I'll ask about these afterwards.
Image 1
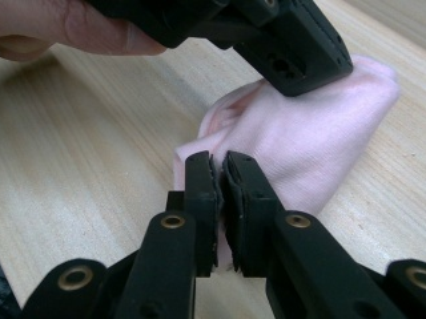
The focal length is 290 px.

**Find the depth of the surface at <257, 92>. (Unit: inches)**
The surface at <257, 92> is at a depth of 3.9 inches.

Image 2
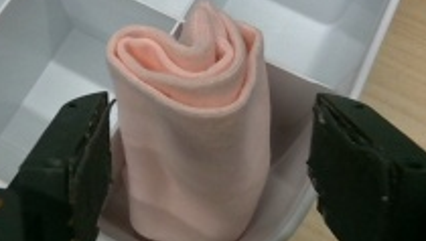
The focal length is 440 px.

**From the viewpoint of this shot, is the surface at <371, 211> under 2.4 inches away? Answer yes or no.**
No

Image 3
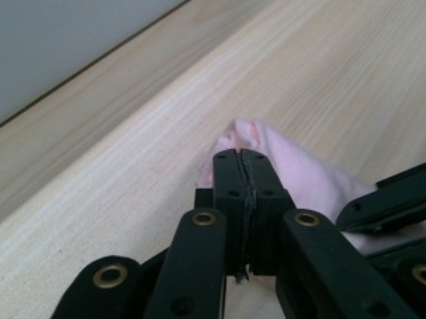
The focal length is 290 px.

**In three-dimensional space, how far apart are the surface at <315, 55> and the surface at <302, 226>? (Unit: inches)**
The vector from the surface at <315, 55> to the surface at <302, 226> has a length of 6.1 inches.

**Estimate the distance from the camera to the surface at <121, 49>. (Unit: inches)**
The surface at <121, 49> is at a depth of 6.8 inches.

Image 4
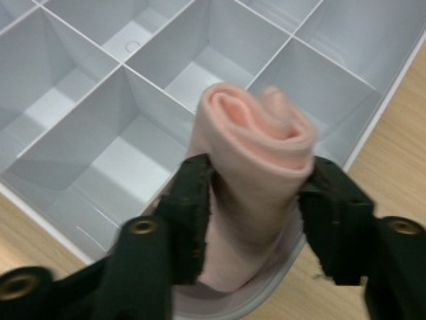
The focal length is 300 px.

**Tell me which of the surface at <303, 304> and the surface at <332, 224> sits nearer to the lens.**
Of the surface at <303, 304> and the surface at <332, 224>, nearest the camera position is the surface at <332, 224>.

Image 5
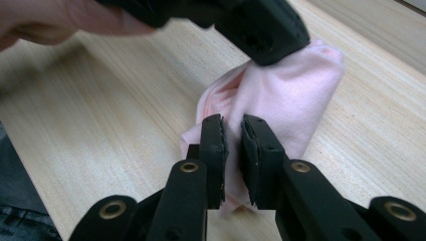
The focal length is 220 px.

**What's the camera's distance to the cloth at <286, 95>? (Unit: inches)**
Relative to the camera, the cloth at <286, 95> sits at a depth of 3.5 inches.

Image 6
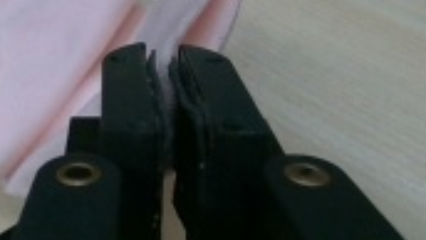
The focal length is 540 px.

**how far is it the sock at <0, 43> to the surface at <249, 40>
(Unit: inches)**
The 3D distance between the sock at <0, 43> and the surface at <249, 40> comes to 3.4 inches.

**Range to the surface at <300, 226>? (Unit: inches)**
The depth of the surface at <300, 226> is 2.6 inches.

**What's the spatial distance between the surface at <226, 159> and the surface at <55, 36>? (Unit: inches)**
The surface at <226, 159> and the surface at <55, 36> are 4.7 inches apart.

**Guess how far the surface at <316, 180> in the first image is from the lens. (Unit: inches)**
The camera's distance to the surface at <316, 180> in the first image comes out to 3.6 inches.

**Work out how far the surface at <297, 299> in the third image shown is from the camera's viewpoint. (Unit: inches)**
Seen from the camera, the surface at <297, 299> in the third image shown lies at a depth of 2.5 inches.

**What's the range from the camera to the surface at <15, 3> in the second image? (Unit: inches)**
The image puts the surface at <15, 3> in the second image at a depth of 6.5 inches.

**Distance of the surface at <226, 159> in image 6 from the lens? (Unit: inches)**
The surface at <226, 159> in image 6 appears at a camera distance of 3.1 inches.

